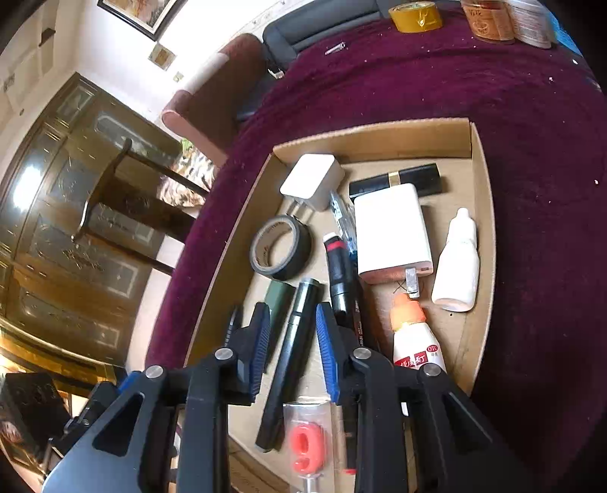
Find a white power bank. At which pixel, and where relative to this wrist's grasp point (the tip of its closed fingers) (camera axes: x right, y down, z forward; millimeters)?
(390, 231), offset (58, -47, 1)

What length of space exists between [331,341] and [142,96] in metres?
3.26

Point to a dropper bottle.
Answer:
(457, 261)

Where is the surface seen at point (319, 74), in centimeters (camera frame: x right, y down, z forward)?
(4.9, -32.0, 33.9)

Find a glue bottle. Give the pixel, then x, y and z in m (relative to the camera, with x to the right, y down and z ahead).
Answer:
(413, 341), at (0.062, 0.047, 0.101)

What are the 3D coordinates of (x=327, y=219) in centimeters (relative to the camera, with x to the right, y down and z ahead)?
(3.0, -2.5, 19.7)

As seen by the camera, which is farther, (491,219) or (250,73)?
(250,73)

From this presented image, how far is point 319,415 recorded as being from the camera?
0.13 metres

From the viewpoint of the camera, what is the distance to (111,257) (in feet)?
7.14

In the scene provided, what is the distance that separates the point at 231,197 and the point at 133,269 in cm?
281.6

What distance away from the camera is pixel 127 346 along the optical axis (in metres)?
2.36

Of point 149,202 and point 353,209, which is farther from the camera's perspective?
point 149,202

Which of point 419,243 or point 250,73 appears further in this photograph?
point 250,73

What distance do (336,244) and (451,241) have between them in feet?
0.26

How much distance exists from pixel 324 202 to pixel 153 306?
8.475ft

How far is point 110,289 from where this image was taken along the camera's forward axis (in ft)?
7.16

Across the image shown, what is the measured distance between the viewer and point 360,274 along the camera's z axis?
0.14m

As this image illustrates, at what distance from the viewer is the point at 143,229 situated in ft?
8.13

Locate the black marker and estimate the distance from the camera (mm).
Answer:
(292, 341), 159 mm

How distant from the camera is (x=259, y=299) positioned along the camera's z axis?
0.21 metres

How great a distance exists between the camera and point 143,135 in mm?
2326
